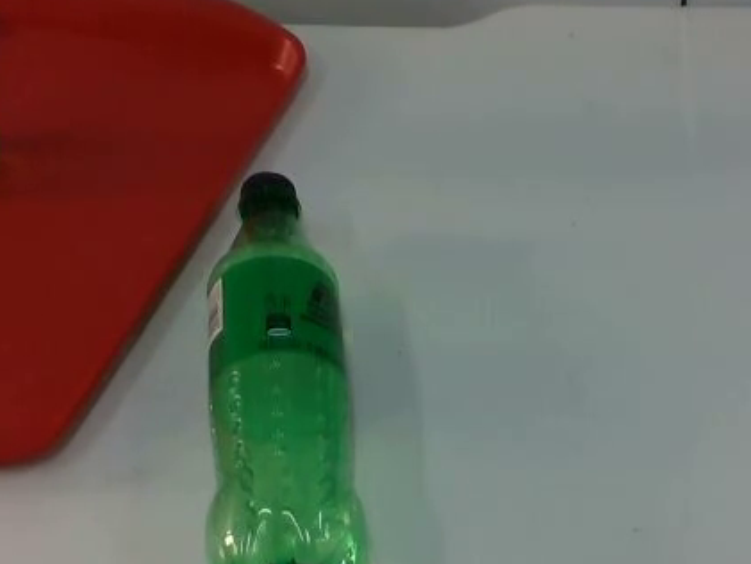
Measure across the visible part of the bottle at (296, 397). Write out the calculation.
Real size ≈ 5.7 cm
Opposite edges: (209, 397), (348, 397)
Apparent size = 348 - 209 = 139 px
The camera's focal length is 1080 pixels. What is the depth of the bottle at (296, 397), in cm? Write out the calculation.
Distance = focal length · real size / apparent size = 1080 · 5.7 / 139 = 44.3 cm
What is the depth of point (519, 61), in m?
0.689
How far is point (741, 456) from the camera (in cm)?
48.4
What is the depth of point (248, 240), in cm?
51.2
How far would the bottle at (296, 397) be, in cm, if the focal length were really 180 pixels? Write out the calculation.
Distance = focal length · real size / apparent size = 180 · 5.7 / 139 = 7.4 cm
